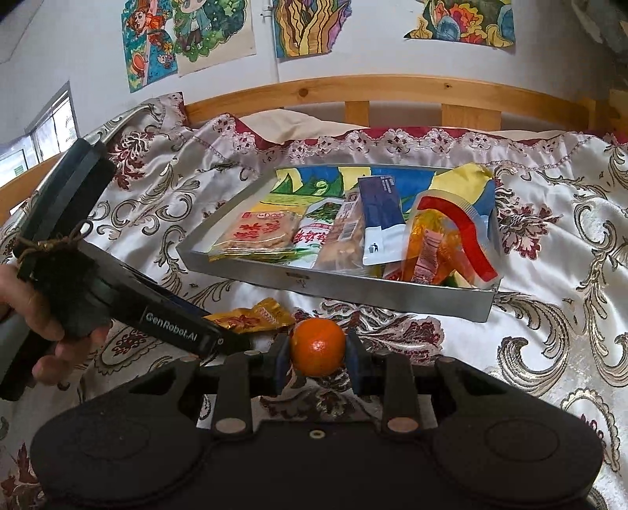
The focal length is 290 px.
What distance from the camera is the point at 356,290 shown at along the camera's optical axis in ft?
0.785

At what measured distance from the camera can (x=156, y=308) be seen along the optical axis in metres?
0.143

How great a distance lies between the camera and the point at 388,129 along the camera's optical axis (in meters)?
0.421

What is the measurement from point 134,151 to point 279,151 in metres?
0.297

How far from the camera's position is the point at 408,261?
212 millimetres

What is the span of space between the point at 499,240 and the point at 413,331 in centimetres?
12.9

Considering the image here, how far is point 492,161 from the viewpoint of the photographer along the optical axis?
373mm

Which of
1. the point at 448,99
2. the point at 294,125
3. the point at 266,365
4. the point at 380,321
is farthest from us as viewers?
the point at 294,125

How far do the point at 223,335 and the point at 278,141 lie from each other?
0.441 metres

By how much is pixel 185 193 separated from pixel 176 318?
36.2 centimetres

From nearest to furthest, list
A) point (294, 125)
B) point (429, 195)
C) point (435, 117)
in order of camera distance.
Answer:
point (429, 195) → point (435, 117) → point (294, 125)

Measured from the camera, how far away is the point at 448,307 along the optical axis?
0.207 metres

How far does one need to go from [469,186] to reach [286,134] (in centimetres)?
35.6

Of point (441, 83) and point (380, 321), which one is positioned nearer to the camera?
point (380, 321)

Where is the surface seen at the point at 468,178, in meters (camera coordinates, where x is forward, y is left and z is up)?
(0.351, -0.206, 0.127)

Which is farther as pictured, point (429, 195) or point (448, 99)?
point (448, 99)

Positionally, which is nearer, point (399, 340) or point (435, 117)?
point (399, 340)

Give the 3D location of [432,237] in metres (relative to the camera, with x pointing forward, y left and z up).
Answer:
(0.189, -0.078, 0.023)

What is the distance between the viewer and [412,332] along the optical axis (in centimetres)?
18.5

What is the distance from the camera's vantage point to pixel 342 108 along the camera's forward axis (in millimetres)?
522

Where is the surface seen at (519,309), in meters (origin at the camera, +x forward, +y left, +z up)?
(0.189, -0.158, -0.030)

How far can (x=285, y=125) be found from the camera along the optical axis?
1.764ft

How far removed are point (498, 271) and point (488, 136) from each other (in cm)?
37.4
